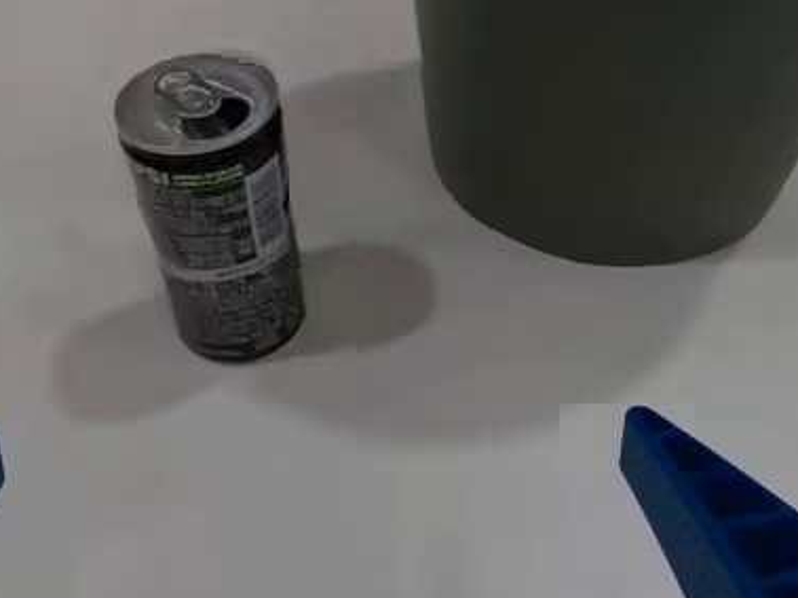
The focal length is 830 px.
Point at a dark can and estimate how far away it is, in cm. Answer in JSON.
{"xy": [207, 165], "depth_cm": 24.7}
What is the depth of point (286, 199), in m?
0.279
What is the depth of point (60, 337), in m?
0.329
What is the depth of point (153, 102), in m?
0.262
